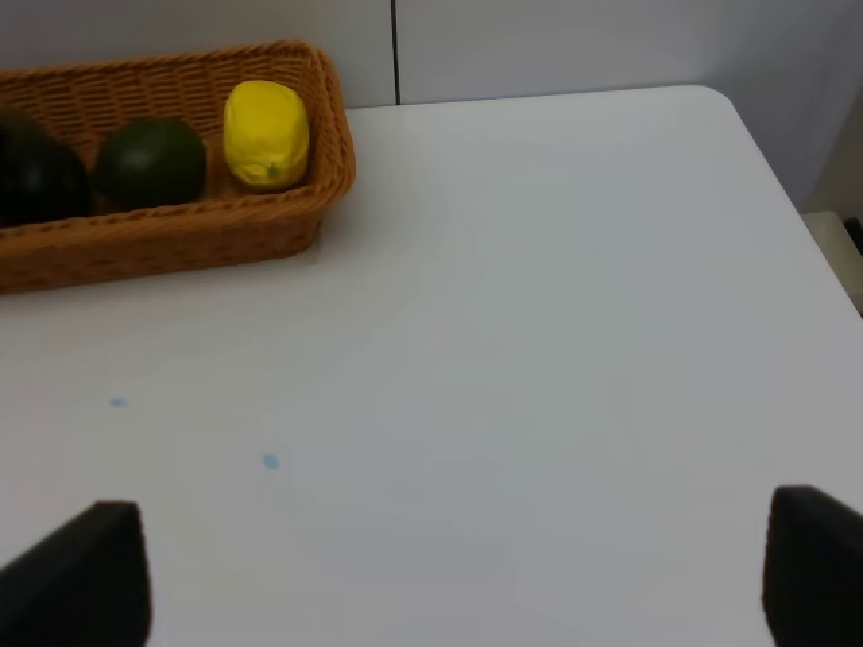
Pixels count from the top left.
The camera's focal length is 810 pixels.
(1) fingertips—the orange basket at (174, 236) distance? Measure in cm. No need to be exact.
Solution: 42
